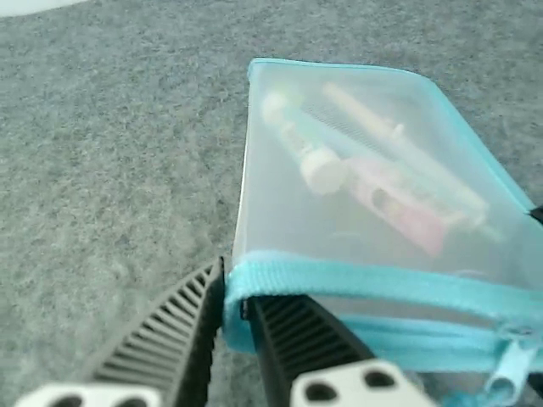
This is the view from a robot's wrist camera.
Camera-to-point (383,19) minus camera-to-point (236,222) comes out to 10 cm.
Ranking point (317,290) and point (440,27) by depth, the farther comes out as point (440,27).
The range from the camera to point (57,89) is 30 cm.
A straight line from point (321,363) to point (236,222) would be 14 cm long.
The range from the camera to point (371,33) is 32 cm.
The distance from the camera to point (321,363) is 8 cm.
